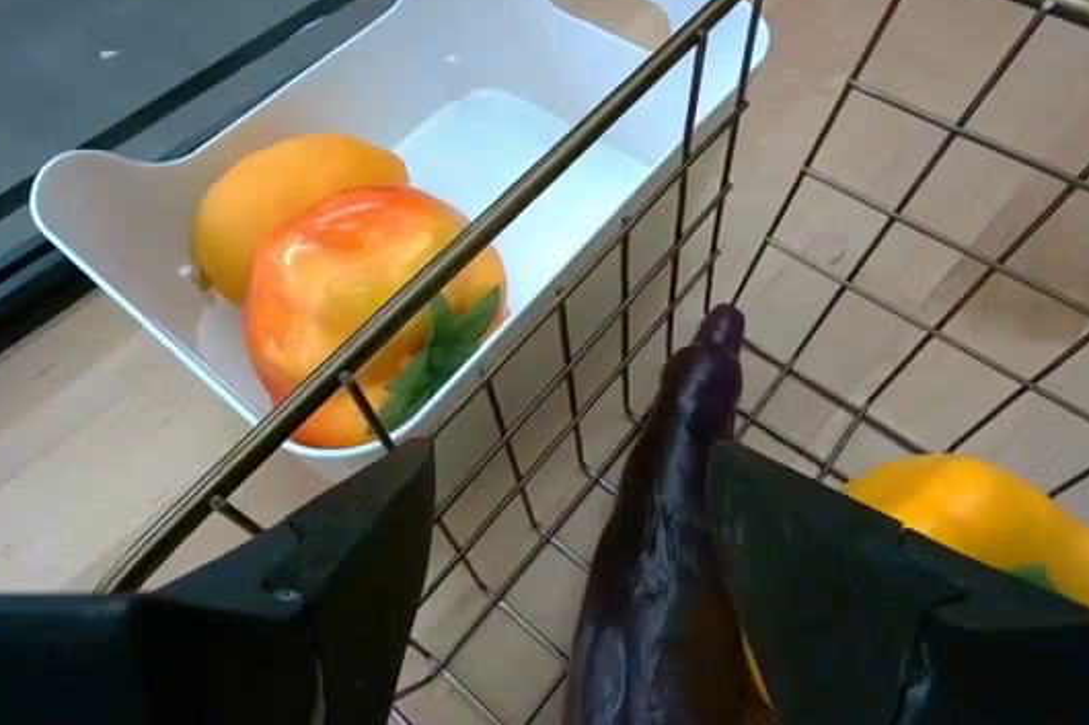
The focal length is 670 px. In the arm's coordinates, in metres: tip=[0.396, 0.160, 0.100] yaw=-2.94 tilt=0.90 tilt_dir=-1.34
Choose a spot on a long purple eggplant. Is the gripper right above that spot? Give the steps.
Long purple eggplant: at (670, 541)
Going straight down, the gripper lands at: (556, 611)
Offset right in the picture ≈ 0.026 m
Offset up in the picture ≈ 0.005 m
Picture right, in the arm's axes = (cos(yaw), sin(yaw)) = (cos(-2.94), sin(-2.94)) = (-0.980, -0.200)
Picture up, in the arm's axes = (-sin(yaw), cos(yaw)) = (0.200, -0.980)
Move = offset right × picture right + offset up × picture up = 0.026 × (-0.980, -0.200) + 0.005 × (0.200, -0.980) = (-0.024, -0.010) m
Goal = tip + move = (0.396, 0.160) + (-0.024, -0.010) = (0.372, 0.150) m
Distance to move = √((-0.024)² + (-0.010)²) = 0.026 m
Lined up (within 0.02 m)? 0.026 ≥ 0.02, so no
